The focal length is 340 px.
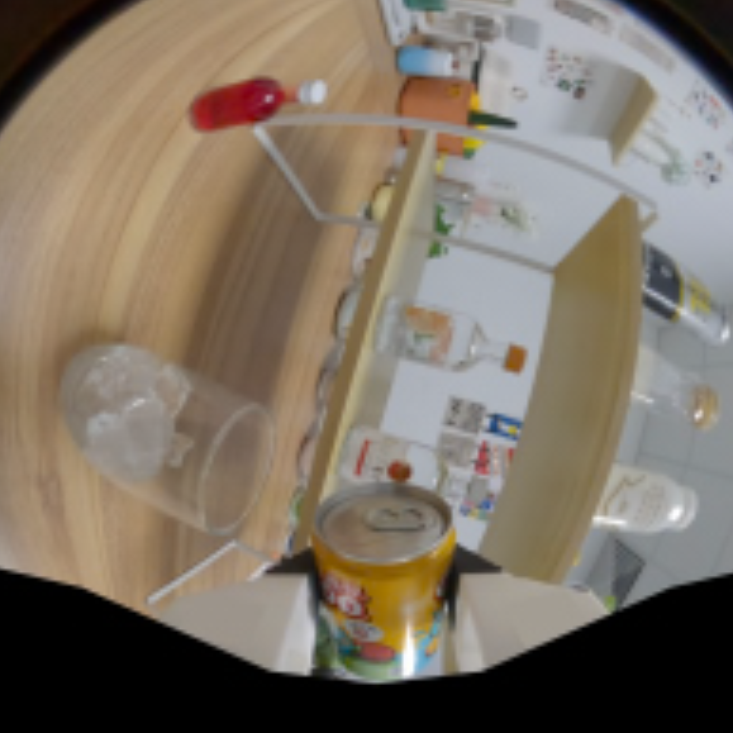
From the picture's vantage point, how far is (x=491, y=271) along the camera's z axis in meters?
1.960

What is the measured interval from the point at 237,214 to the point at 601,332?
12.52 inches

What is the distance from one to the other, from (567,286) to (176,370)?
0.344m

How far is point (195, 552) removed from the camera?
31.3 cm

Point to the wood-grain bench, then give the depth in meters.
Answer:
(123, 225), 0.152 meters

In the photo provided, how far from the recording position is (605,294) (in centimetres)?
19.9

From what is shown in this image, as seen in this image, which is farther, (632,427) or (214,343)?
(632,427)

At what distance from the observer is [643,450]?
1617mm

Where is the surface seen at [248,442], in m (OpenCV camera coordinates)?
(-0.061, 0.039, 0.161)

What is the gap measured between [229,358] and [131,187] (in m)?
0.210

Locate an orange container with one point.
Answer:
(434, 100)

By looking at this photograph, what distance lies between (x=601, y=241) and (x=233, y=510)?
1.064 ft

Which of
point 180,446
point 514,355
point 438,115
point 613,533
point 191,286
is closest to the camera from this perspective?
point 180,446

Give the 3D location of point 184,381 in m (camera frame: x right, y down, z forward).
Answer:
(-0.079, 0.006, 0.129)

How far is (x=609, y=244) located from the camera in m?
0.197

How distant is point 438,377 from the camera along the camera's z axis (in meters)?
1.972

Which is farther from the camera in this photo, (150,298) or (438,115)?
(438,115)

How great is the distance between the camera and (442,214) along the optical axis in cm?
133.6

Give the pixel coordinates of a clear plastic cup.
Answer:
(169, 431)

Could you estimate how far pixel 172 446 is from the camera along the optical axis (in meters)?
0.109
